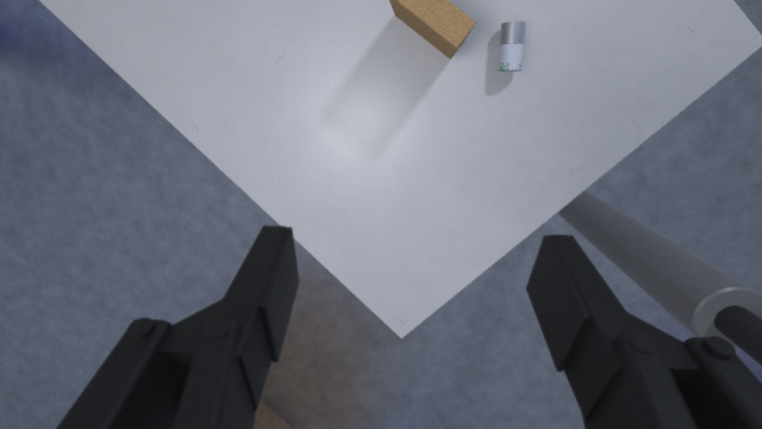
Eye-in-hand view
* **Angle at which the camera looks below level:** 72 degrees
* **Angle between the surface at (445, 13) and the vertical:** 90 degrees
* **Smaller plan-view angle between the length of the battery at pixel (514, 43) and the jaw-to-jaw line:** 88 degrees
